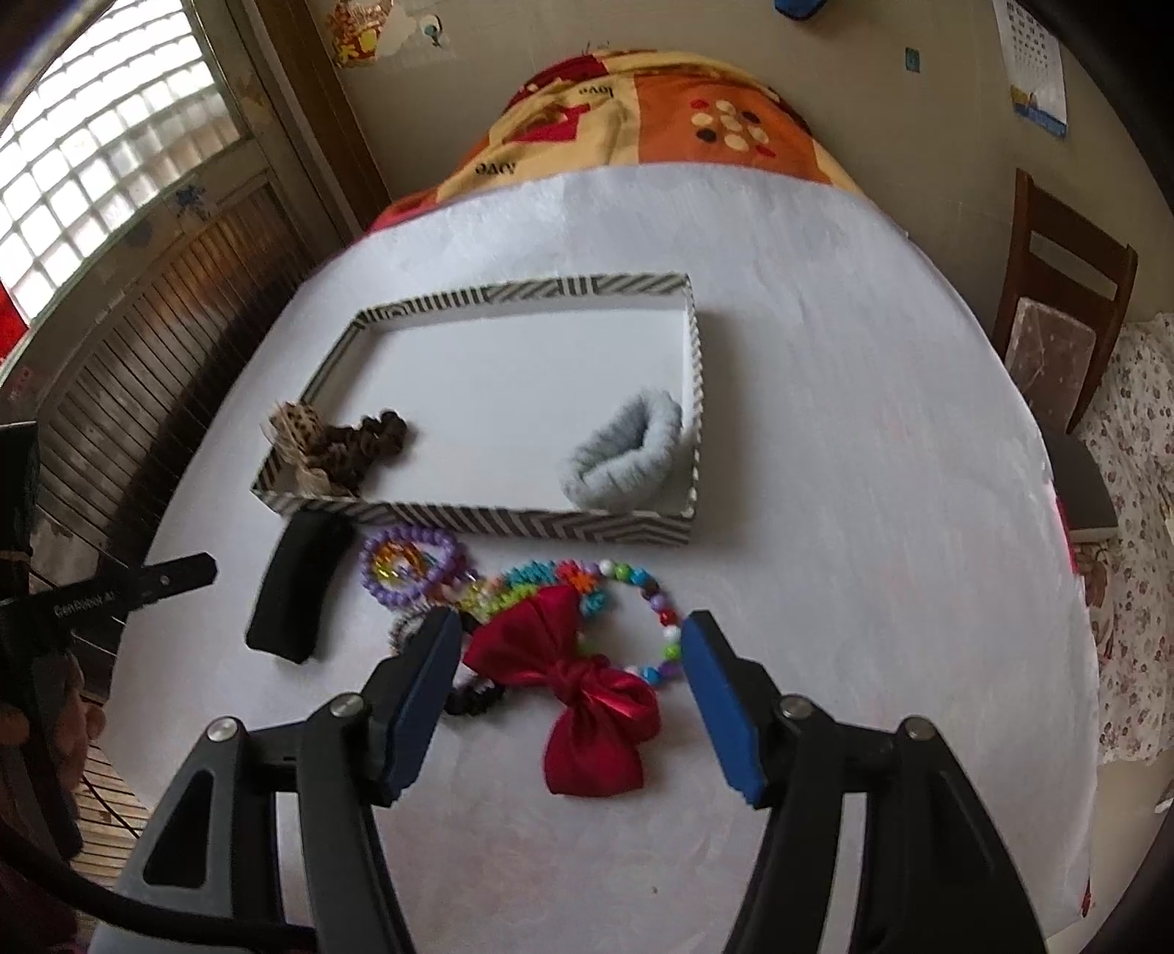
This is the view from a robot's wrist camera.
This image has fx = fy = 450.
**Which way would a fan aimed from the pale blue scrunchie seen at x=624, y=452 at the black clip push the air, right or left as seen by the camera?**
left

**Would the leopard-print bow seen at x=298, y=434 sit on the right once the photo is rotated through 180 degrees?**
yes

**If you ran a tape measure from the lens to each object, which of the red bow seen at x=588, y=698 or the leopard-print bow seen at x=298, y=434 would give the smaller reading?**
the red bow

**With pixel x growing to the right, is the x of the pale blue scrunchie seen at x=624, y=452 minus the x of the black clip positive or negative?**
positive

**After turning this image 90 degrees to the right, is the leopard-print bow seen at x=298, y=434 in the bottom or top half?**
top

